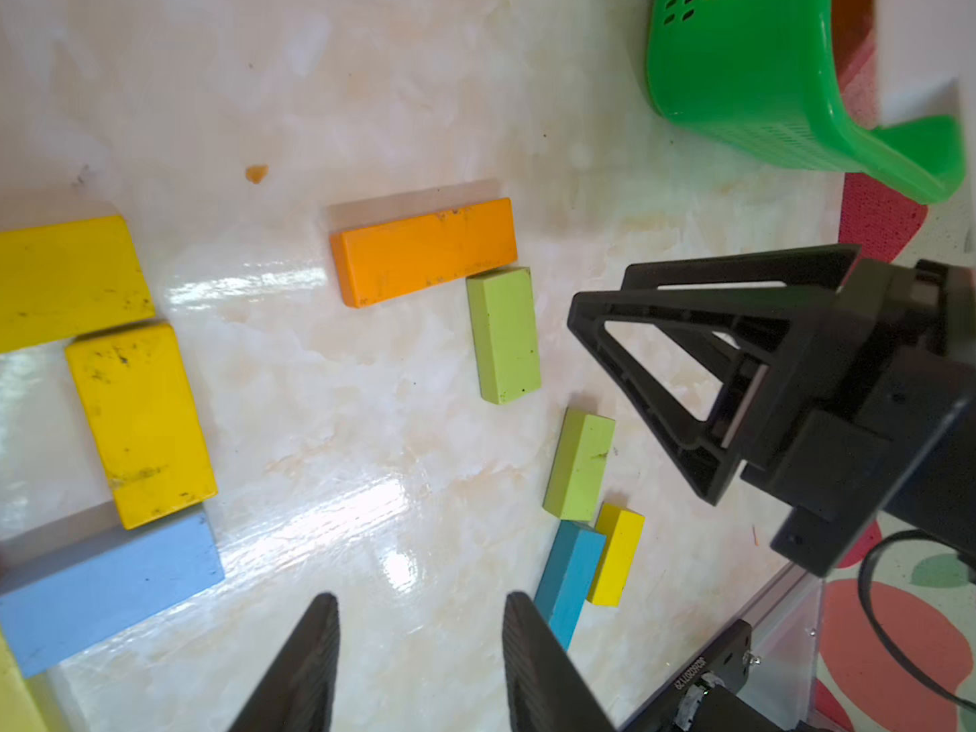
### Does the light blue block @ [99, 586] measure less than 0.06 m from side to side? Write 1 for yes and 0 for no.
1

